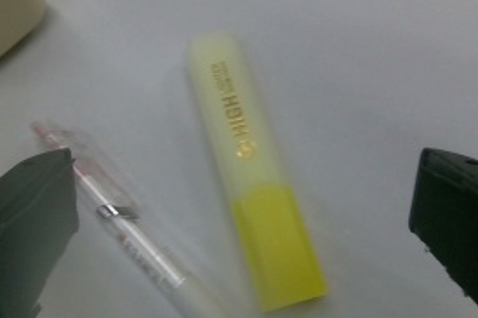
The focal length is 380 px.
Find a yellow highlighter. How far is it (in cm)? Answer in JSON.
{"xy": [287, 278], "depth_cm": 12.5}
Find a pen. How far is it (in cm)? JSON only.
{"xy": [190, 299], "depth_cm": 13.2}
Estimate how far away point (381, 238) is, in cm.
14.2
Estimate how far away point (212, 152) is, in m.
0.162
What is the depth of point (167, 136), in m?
0.167
